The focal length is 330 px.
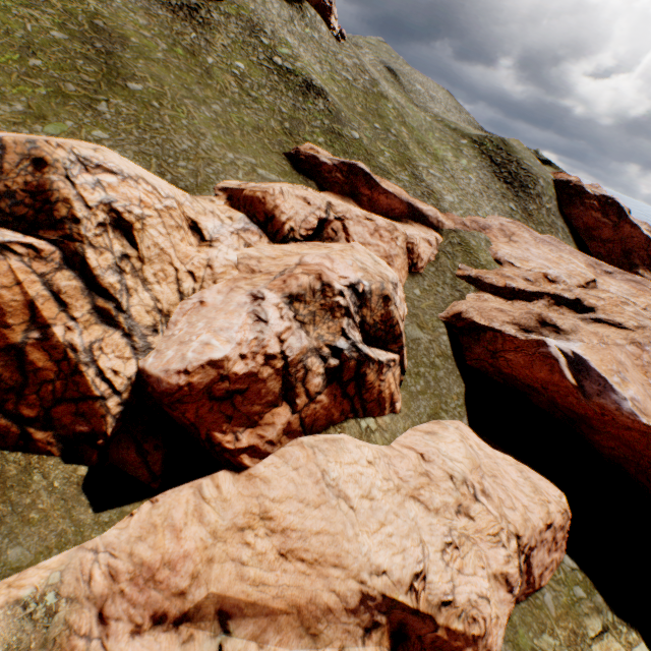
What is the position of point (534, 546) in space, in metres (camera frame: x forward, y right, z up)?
(17.52, 11.25, -11.91)

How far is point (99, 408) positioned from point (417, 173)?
4159 centimetres

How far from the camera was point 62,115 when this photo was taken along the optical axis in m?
22.1

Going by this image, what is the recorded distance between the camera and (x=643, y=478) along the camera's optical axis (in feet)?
80.7

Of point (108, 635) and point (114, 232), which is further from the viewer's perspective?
point (114, 232)

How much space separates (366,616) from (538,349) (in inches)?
754

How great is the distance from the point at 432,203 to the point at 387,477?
3248 centimetres

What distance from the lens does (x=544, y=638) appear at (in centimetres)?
1703

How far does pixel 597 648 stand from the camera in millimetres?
17734

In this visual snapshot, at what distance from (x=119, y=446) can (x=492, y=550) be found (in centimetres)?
1726

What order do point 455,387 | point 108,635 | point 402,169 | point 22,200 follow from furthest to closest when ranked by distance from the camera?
1. point 402,169
2. point 455,387
3. point 22,200
4. point 108,635

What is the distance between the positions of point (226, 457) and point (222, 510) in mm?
2183

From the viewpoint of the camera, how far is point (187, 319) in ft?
55.0

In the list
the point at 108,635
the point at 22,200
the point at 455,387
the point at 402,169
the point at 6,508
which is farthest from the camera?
the point at 402,169

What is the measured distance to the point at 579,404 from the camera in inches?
899

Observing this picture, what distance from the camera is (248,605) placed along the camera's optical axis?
11.7 m

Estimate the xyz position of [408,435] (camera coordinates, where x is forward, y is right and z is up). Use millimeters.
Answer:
(20016, 5098, -6787)

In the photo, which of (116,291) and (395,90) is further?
(395,90)

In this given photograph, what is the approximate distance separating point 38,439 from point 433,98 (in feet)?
293

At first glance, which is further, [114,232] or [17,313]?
[114,232]

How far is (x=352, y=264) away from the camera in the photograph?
19.7 m

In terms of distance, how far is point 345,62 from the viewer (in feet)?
162

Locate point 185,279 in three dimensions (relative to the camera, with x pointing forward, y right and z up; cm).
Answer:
(1745, -750, 248)
